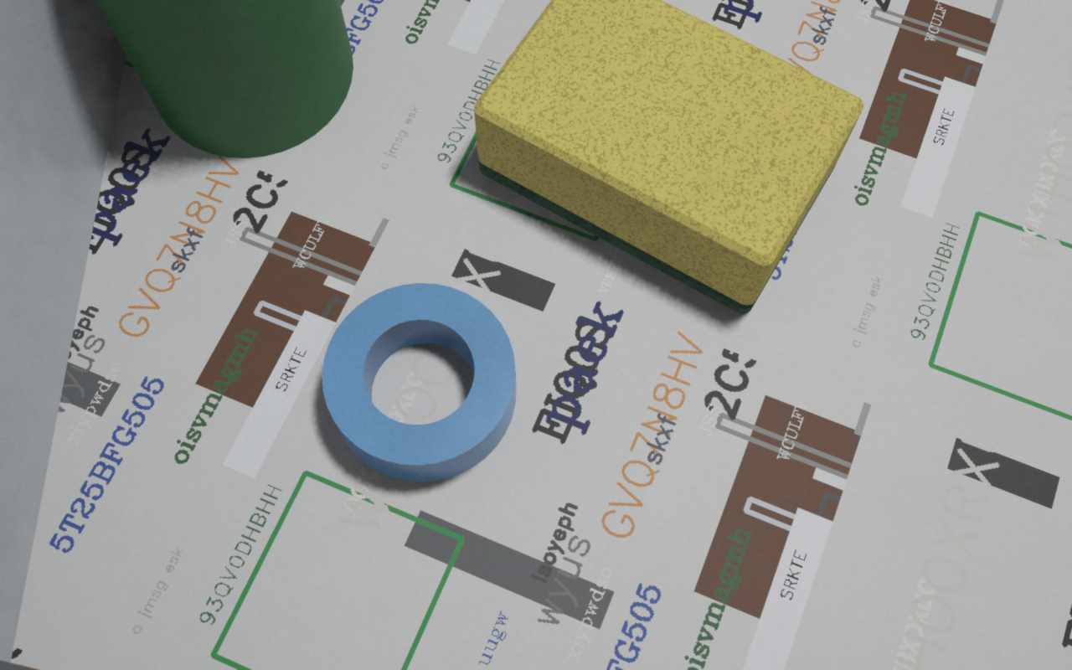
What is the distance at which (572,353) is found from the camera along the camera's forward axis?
1.154ft

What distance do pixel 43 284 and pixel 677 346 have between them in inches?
7.39

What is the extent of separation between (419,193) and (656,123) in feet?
0.271

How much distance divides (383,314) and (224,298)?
0.057 metres

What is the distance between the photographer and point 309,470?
0.338 metres

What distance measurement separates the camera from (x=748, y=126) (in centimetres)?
33.7

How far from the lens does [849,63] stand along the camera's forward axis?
391mm

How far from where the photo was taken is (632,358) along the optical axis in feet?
1.153

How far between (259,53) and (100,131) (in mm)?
75

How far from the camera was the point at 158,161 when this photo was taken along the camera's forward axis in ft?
1.234

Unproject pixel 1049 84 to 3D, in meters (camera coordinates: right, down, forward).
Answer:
(0.173, -0.085, 0.388)

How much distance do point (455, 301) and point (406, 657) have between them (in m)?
0.102

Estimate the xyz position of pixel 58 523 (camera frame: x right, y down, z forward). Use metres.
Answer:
(-0.138, 0.055, 0.332)

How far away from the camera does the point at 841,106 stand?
1.114ft

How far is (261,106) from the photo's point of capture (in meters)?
0.352

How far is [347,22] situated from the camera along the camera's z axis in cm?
39.6

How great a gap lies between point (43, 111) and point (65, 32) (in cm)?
3.0

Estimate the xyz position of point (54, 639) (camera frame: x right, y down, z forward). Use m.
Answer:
(-0.134, 0.085, 0.320)
